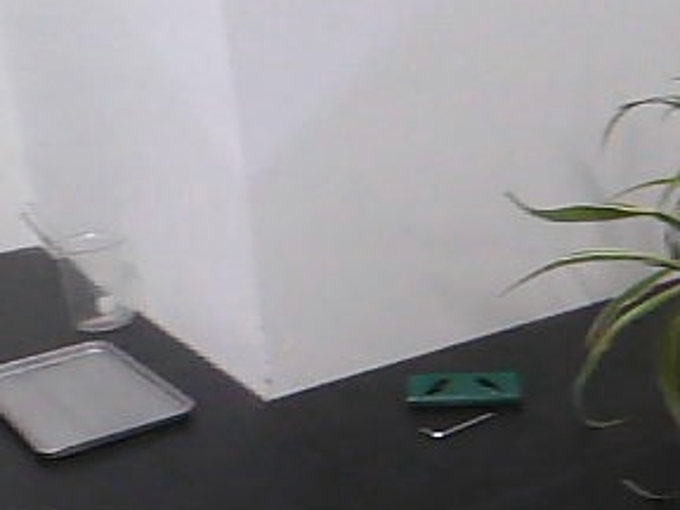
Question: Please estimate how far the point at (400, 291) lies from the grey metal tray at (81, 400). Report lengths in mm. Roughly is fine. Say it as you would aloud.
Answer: Three hundred seventeen millimetres.

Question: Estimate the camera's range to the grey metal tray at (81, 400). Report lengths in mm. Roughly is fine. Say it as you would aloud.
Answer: One thousand one hundred three millimetres.

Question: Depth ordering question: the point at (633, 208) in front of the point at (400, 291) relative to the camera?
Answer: Yes.

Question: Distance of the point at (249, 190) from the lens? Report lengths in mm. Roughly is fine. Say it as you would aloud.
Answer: One thousand thirty-one millimetres.

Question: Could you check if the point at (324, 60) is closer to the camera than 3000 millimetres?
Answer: Yes.

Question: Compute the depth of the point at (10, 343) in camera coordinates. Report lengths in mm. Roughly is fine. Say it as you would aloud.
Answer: One thousand two hundred eighty-five millimetres.

